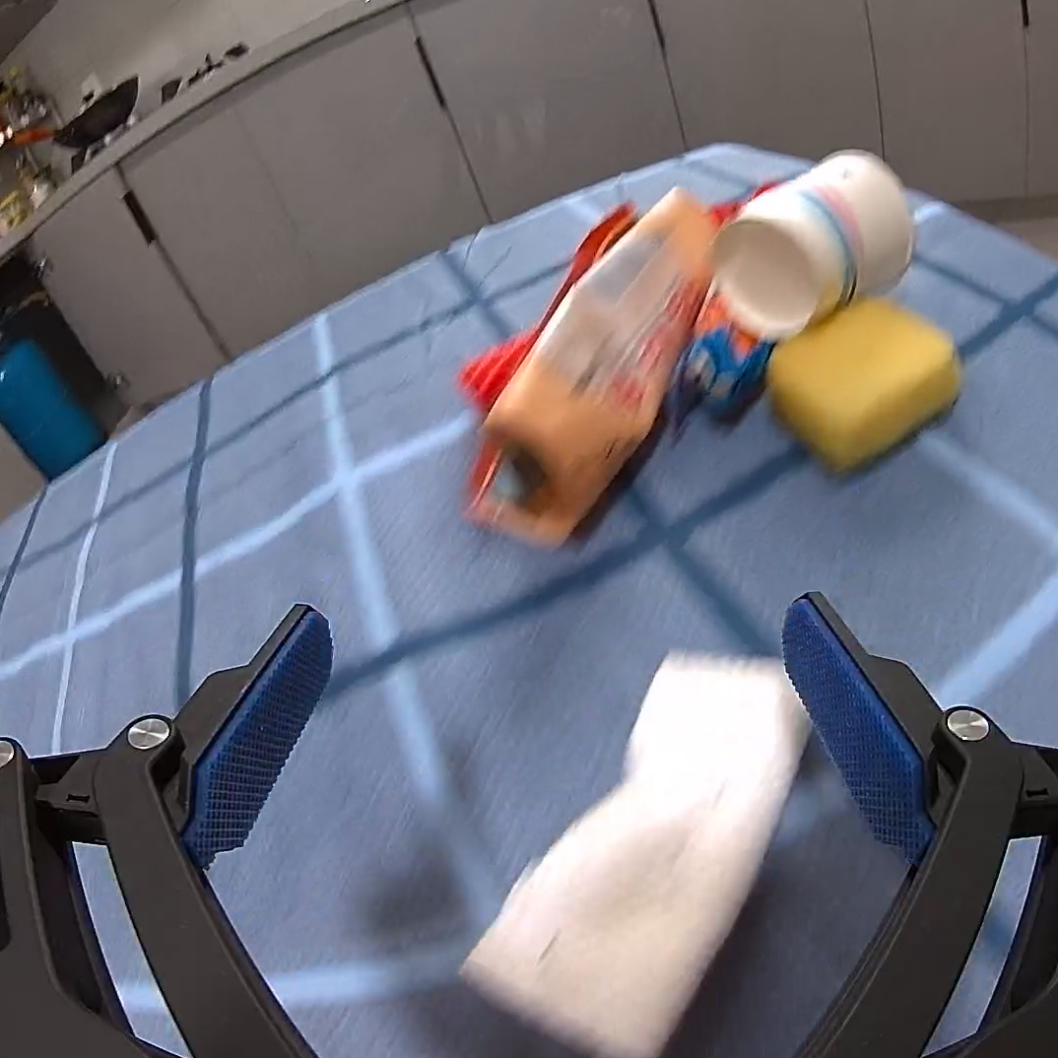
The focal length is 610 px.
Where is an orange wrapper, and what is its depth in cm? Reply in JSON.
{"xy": [598, 364], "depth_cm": 22.8}
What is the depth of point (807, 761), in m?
0.135
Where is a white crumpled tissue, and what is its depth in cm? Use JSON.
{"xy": [657, 837], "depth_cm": 11.0}
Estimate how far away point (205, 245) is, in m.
1.239
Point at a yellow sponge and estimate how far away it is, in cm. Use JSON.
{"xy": [865, 375], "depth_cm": 19.5}
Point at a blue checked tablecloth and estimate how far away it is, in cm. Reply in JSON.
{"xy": [262, 503], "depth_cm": 28.8}
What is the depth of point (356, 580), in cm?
23.0
